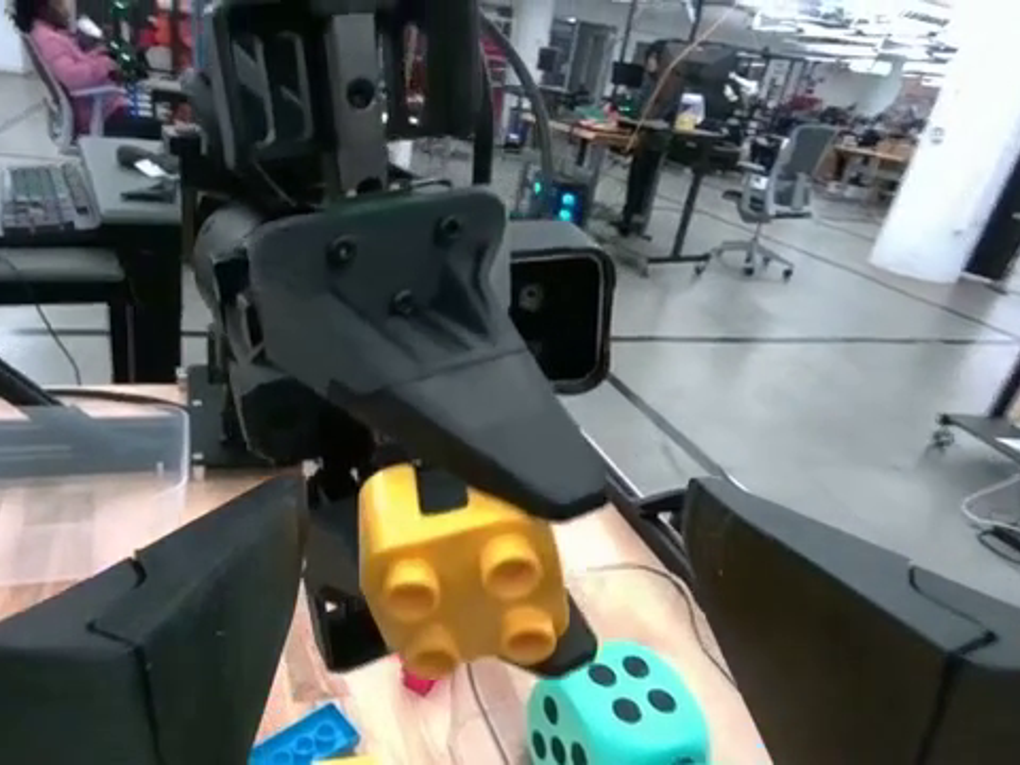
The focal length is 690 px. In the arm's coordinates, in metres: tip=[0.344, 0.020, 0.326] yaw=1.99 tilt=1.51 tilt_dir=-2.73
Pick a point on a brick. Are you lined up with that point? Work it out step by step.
Brick: pixel (455, 557)
Where the gripper would land, going straight down: (500, 505)
Error right in the picture ~ -0.005 m
Error up in the picture ~ -0.004 m
Picture right, in the arm's axes = (cos(yaw), sin(yaw)) = (cos(1.99), sin(1.99)) = (-0.407, 0.913)
Picture up, in the arm's axes = (-sin(yaw), cos(yaw)) = (-0.913, -0.407)
Move = error right * picture right + error up * picture up = -0.005 * (-0.407, 0.913) + (-0.004) * (-0.913, -0.407) = (0.006, -0.003) m
Goal = tip + move = (0.344, 0.020) + (0.006, -0.003) = (0.350, 0.017) m
Distance to move = sqrt(0.006**2 + (-0.003)**2) = 0.007 m
Lined up (within 0.02 m)? 0.007 < 0.02, so yes
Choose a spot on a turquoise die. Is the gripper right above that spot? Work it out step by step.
Turquoise die: pixel (621, 706)
Where the gripper would land, going straight down: (500, 505)
Error right in the picture ~ 0.129 m
Error up in the picture ~ 0.194 m (as if seen from straight overhead; perspective puts the point's pixel below the landing spot)
Picture right, in the arm's axes = (cos(yaw), sin(yaw)) = (cos(1.99), sin(1.99)) = (-0.407, 0.913)
Picture up, in the arm's axes = (-sin(yaw), cos(yaw)) = (-0.913, -0.407)
Move = error right * picture right + error up * picture up = 0.129 * (-0.407, 0.913) + 0.194 * (-0.913, -0.407) = (-0.230, 0.039) m
Goal = tip + move = (0.344, 0.020) + (-0.230, 0.039) = (0.114, 0.059) m
Distance to move = sqrt((-0.230)**2 + 0.039**2) = 0.233 m
Lined up (within 0.02 m)? 0.233 >= 0.02, so no
